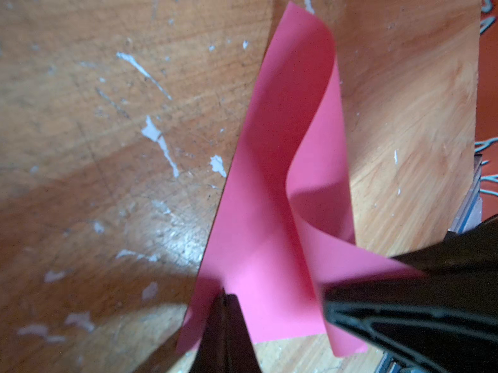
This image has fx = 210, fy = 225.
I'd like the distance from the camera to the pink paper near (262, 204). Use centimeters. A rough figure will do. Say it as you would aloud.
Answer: Ten centimetres
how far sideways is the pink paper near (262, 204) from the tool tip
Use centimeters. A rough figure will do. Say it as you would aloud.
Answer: Two centimetres to the right
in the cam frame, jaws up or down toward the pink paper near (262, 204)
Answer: Up
